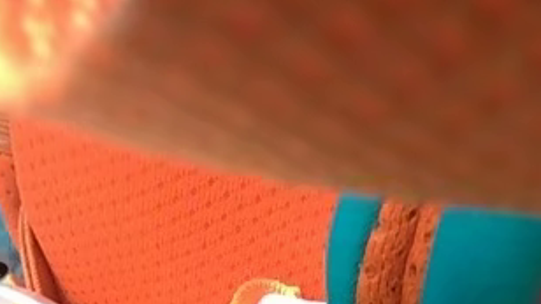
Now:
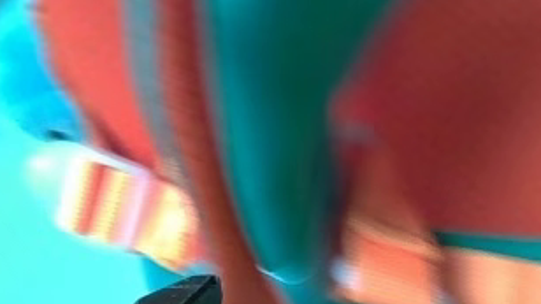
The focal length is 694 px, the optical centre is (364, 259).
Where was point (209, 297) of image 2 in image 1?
on the gripper
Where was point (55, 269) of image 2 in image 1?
out of view
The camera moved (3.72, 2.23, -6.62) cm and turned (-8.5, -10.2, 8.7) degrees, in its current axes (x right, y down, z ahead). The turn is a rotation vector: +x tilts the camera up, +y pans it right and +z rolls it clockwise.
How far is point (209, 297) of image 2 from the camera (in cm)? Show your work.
Same point in image 1: it moves with the camera, so can't triangulate
Depth by eye ≈ 11.9 cm
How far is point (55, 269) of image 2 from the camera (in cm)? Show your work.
Same point in image 1: out of view, so can't triangulate
Depth by eye ≈ 31.2 cm
